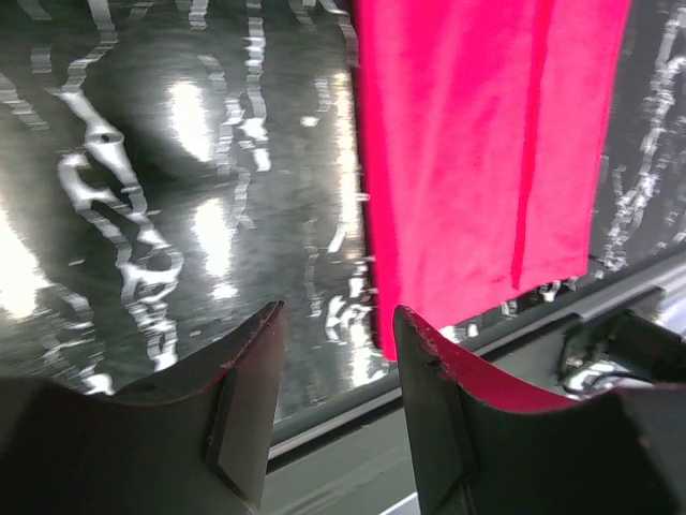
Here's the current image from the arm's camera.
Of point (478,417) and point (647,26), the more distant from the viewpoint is point (647,26).
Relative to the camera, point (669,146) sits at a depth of 17 inches.
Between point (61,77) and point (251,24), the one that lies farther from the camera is point (251,24).
